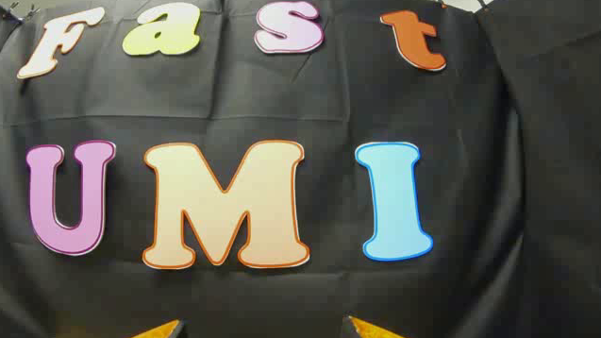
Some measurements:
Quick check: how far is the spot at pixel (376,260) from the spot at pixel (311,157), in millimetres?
From the spot at pixel (376,260) to the spot at pixel (311,157) it is 292 mm.
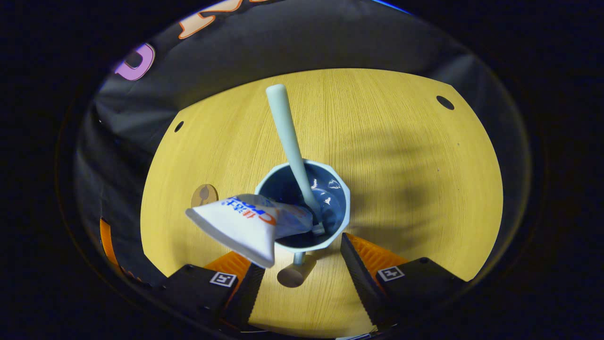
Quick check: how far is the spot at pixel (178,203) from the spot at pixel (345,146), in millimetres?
From the spot at pixel (178,203) to the spot at pixel (345,146) it is 387 mm.
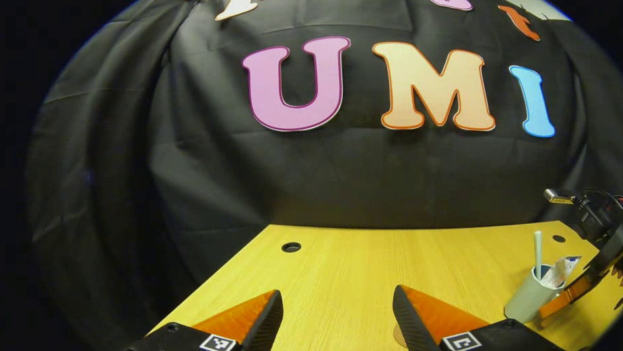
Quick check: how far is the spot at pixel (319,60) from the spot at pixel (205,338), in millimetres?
From the spot at pixel (319,60) to the spot at pixel (205,338) it is 636 mm.
